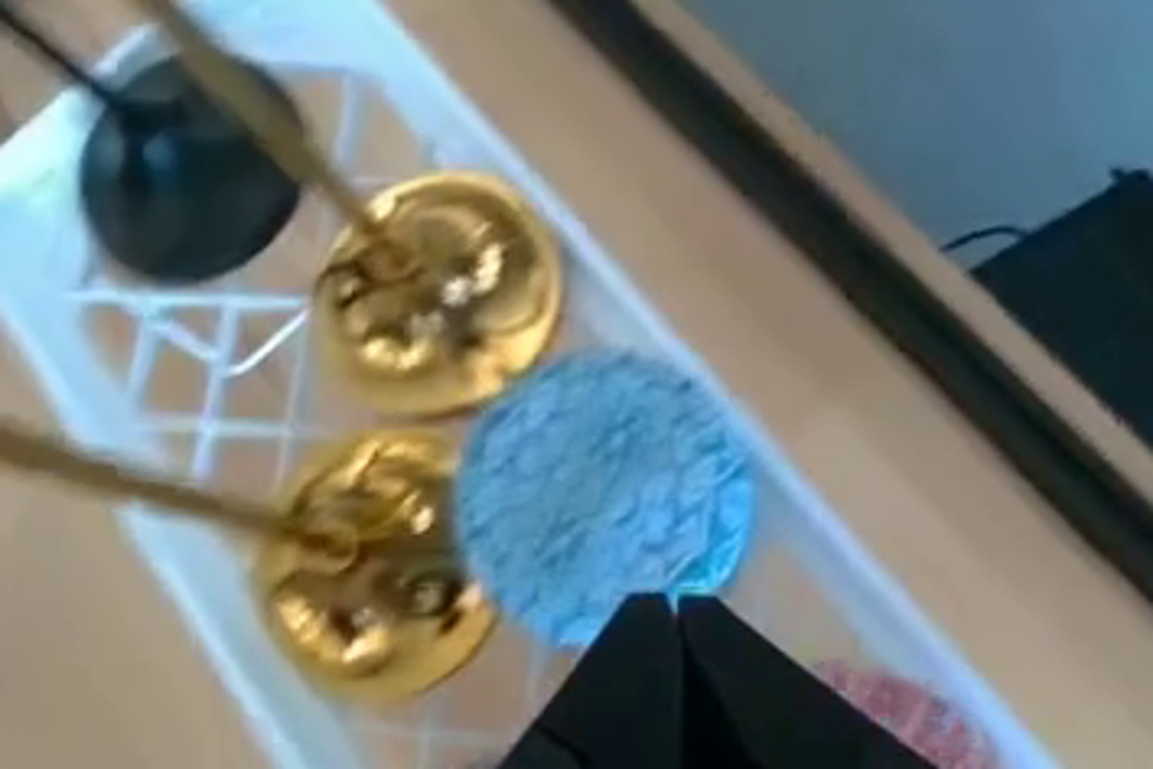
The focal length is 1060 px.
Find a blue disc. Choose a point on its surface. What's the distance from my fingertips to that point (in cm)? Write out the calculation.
Where the fingertips would meet: pixel (685, 648), depth ≈ 10.9 cm
Blue disc: pixel (604, 480), depth ≈ 21.5 cm
Ahead = object depth − fingertip depth = 21.5 − 10.9 = 10.6 cm
Right of the fingertips ≈ -0.6 cm
Down from the fingertips ≈ -1.6 cm
Total distance = √(ahead² + right² + down²) = √(10.6² + (-0.6)² + (-1.6)²) = 10.7 cm
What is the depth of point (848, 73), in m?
1.303
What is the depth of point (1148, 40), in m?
1.231
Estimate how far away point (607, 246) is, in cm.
43.1
